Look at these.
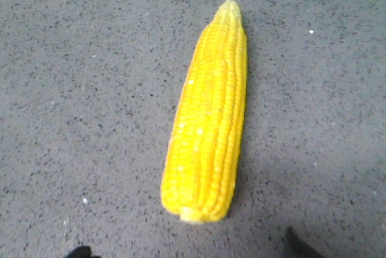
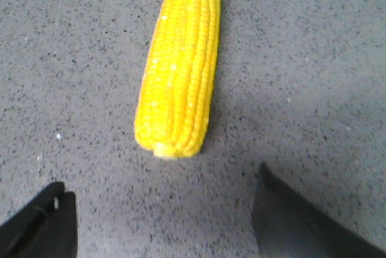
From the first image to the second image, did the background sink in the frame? no
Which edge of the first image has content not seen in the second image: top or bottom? top
